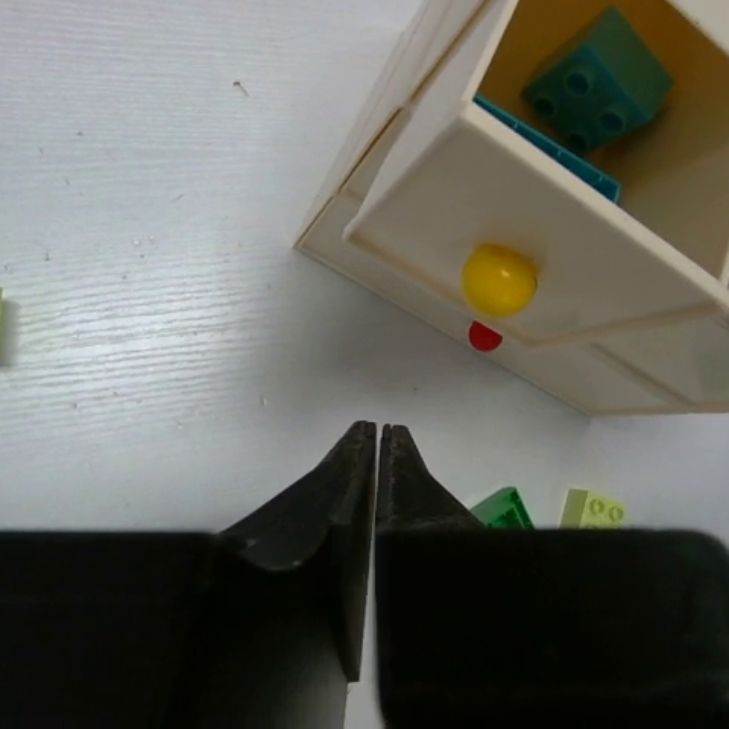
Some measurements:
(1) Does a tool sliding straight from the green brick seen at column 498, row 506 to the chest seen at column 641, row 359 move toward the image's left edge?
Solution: No.
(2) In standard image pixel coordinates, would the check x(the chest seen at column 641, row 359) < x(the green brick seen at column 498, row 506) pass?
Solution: No.
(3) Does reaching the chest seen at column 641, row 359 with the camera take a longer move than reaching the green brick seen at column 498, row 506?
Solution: Yes.
